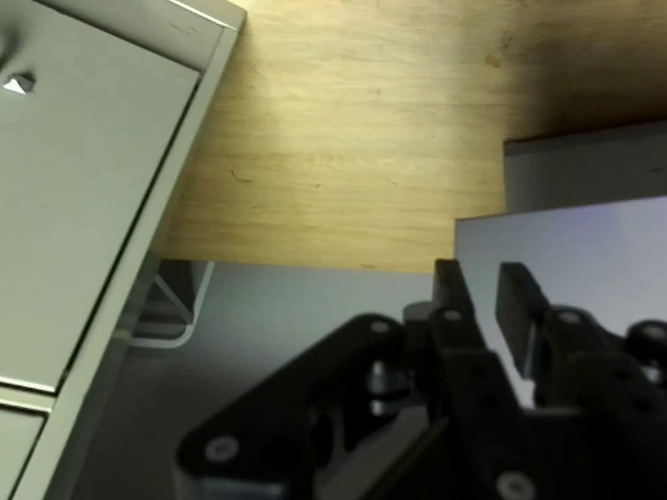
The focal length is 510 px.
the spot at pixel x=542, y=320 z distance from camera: 13 cm
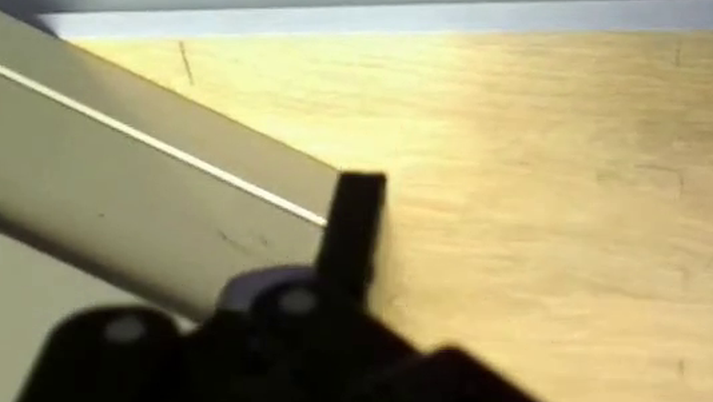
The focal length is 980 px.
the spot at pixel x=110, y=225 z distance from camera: 39 cm
